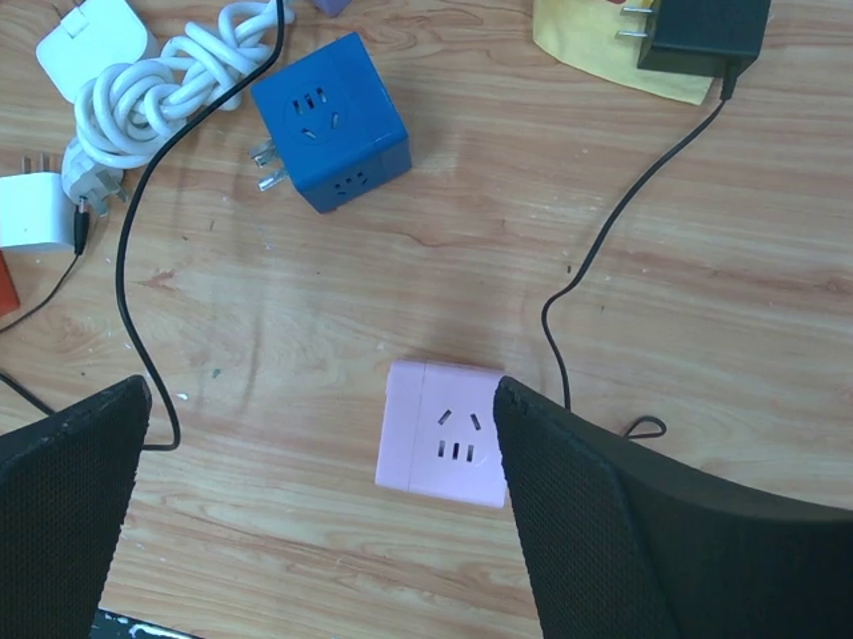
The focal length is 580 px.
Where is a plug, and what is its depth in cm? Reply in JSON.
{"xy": [337, 143], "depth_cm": 26.9}
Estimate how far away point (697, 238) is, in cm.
29.8
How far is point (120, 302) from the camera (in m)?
0.31
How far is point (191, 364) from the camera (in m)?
0.34
